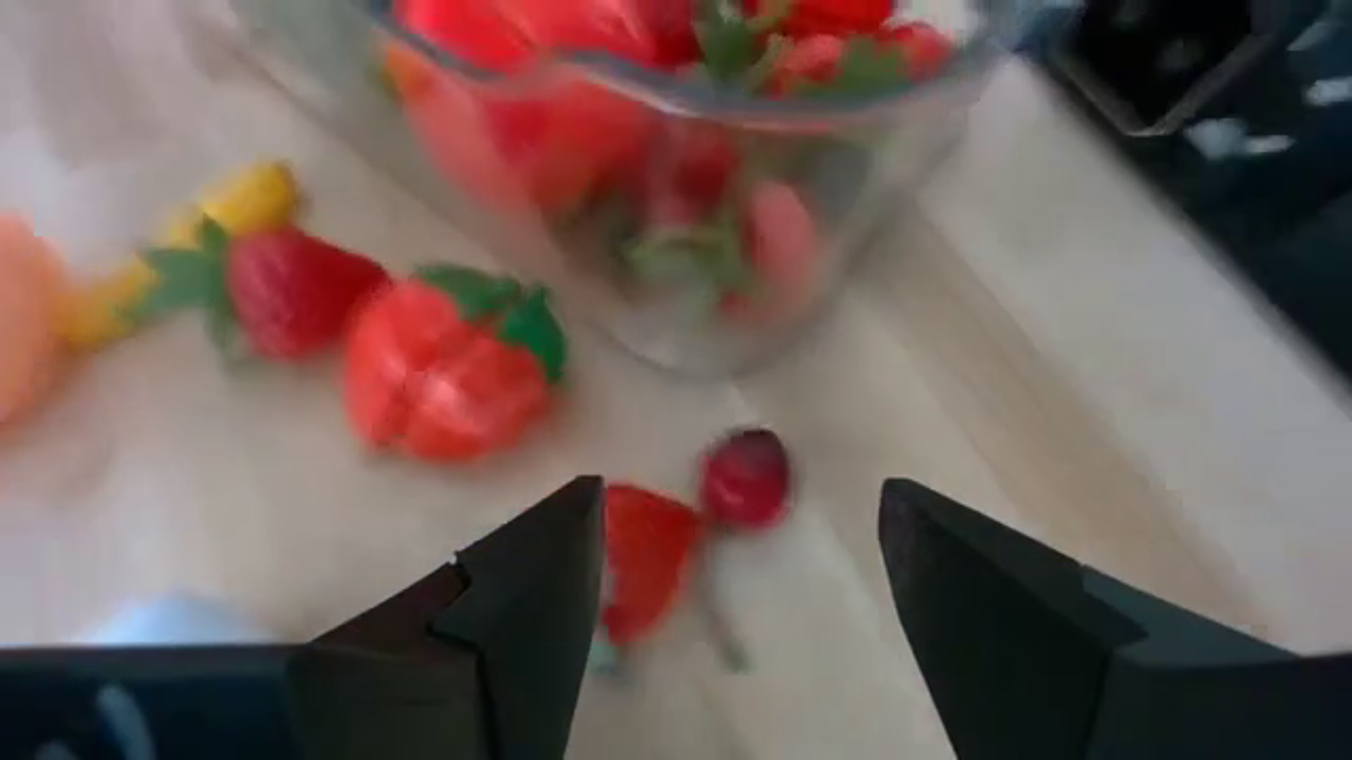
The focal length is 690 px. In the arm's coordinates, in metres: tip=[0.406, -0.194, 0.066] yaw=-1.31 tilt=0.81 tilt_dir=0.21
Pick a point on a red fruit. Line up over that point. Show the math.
Red fruit: at (744, 484)
Spot straight below the gripper: (714, 571)
Offset right in the picture ≈ 0.005 m
Offset up in the picture ≈ 0.015 m
Picture right, in the arm's axes = (cos(yaw), sin(yaw)) = (cos(-1.31), sin(-1.31)) = (0.258, -0.966)
Picture up, in the arm's axes = (-sin(yaw), cos(yaw)) = (0.966, 0.258)
Move = offset right × picture right + offset up × picture up = 0.005 × (0.258, -0.966) + 0.015 × (0.966, 0.258) = (0.016, -0.001) m
New position = tip + move = (0.406, -0.194) + (0.016, -0.001) = (0.422, -0.195) m
Distance to move = √(0.016² + (-0.001)²) = 0.016 m
Lined up before moving (within 0.02 m)? 0.016 < 0.02, so yes
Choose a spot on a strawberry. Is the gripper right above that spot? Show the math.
Strawberry: at (275, 281)
Spot straight below the gripper: (714, 571)
Offset right in the picture ≈ -0.099 m
Offset up in the picture ≈ 0.056 m
Picture right, in the arm's axes = (cos(yaw), sin(yaw)) = (cos(-1.31), sin(-1.31)) = (0.258, -0.966)
Picture up, in the arm's axes = (-sin(yaw), cos(yaw)) = (0.966, 0.258)
Move = offset right × picture right + offset up × picture up = -0.099 × (0.258, -0.966) + 0.056 × (0.966, 0.258) = (0.029, 0.110) m
New position = tip + move = (0.406, -0.194) + (0.029, 0.110) = (0.435, -0.084) m
Distance to move = √(0.029² + 0.110²) = 0.114 m
Lined up (within 0.02 m)? 0.114 ≥ 0.02, so no
